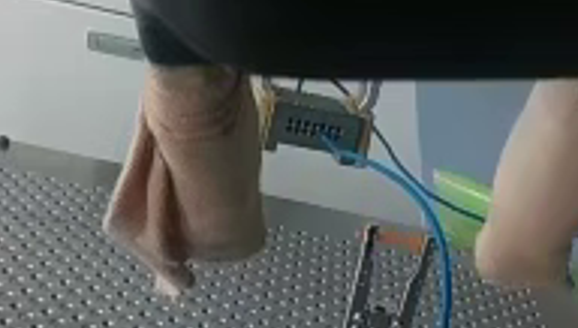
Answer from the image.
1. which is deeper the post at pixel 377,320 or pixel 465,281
pixel 465,281
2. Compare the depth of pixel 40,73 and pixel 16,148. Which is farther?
pixel 40,73
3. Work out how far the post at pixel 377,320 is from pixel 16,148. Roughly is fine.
49 cm
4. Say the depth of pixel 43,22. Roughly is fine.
123 cm
